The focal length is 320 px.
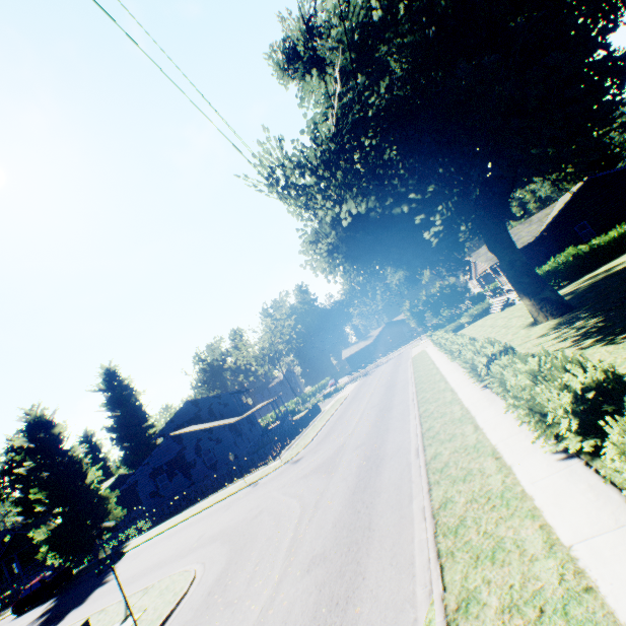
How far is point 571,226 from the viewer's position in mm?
29228

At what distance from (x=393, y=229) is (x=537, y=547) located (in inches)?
600

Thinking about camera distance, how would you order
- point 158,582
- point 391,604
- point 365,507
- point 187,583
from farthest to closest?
point 158,582, point 187,583, point 365,507, point 391,604

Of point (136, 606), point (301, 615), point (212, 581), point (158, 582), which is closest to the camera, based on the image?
point (301, 615)

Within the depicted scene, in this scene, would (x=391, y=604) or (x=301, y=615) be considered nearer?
(x=391, y=604)

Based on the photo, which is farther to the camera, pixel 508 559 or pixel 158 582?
pixel 158 582

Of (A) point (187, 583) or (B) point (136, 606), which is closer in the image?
(A) point (187, 583)

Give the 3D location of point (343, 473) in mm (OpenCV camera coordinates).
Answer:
(1263, 6638, 13420)

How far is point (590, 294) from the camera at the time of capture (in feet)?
60.1

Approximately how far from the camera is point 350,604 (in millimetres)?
6100

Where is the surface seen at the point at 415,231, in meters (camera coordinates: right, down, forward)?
(5.34, -4.22, 16.89)

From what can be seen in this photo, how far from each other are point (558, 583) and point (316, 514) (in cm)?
815

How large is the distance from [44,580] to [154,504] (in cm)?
898

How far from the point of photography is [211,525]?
1779cm

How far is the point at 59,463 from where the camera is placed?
101 feet

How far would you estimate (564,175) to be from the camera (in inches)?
485

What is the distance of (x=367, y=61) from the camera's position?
11600mm

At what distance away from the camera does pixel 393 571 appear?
20.6 ft

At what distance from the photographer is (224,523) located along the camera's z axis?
1661 centimetres

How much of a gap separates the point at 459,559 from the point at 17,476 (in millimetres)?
68467

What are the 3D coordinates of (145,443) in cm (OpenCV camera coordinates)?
(-2935, 2297, 5704)

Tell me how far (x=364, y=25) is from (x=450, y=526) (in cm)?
1465

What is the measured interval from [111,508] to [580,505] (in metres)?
41.3
